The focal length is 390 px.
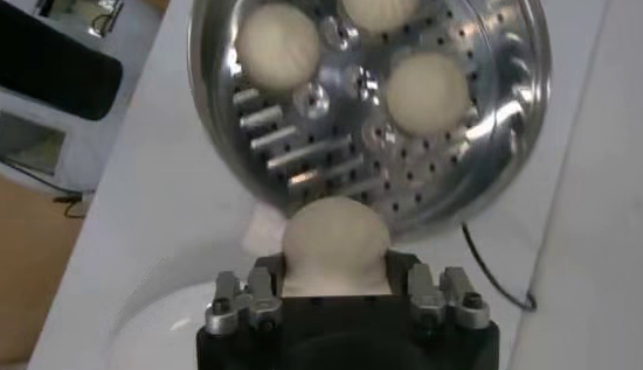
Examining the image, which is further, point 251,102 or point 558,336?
point 558,336

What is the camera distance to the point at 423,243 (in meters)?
0.529

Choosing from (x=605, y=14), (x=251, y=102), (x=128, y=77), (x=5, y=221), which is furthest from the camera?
(x=5, y=221)

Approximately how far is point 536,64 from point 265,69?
9.06 inches

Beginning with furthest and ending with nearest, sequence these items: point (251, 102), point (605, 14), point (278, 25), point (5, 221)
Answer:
point (5, 221)
point (605, 14)
point (251, 102)
point (278, 25)

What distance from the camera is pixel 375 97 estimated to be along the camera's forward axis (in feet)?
1.224

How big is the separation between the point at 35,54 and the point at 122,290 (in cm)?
65.0

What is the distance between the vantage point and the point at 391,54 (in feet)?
1.232

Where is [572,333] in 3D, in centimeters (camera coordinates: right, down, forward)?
(30.2, 17.8, 45.7)

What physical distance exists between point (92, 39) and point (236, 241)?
851mm

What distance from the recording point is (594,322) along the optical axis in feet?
1.419

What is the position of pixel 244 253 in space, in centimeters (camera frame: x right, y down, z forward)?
(-10.0, 9.0, 50.4)

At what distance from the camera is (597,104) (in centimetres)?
52.4

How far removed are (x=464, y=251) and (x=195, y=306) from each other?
1.189 feet

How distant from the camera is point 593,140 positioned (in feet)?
1.686

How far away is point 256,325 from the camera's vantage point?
151mm

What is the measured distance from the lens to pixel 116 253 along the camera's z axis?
1.608ft

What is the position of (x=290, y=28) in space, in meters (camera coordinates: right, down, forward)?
(-0.027, -0.134, 0.328)

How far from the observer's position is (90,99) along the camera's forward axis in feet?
3.097

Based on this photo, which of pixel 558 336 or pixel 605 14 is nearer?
pixel 558 336

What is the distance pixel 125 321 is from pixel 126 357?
43 millimetres

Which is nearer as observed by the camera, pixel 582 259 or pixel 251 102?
pixel 251 102

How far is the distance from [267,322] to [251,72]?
25.2cm
